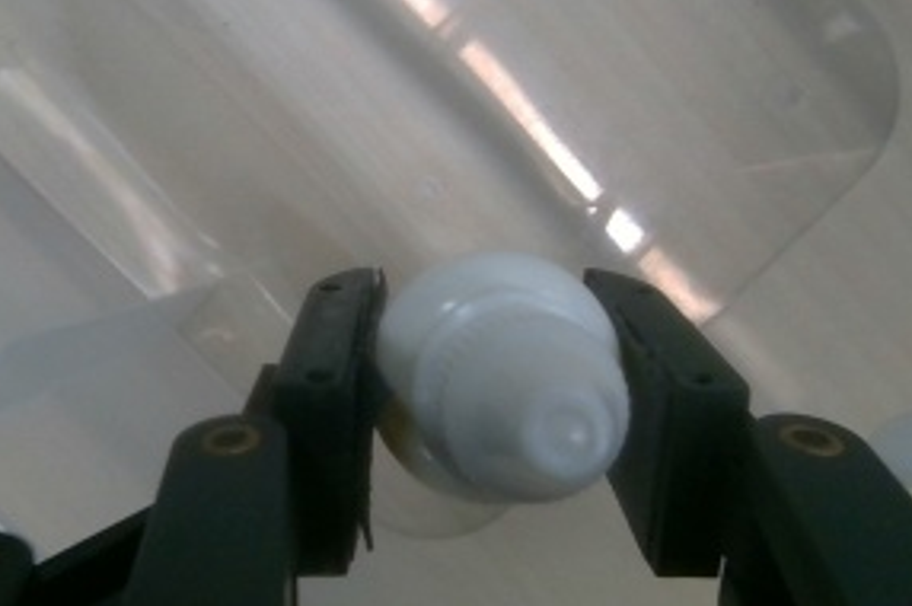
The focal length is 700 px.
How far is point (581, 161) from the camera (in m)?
0.174
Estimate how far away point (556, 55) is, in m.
0.171
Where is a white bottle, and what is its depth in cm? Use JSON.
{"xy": [505, 422], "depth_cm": 7.0}
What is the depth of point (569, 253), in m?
0.176
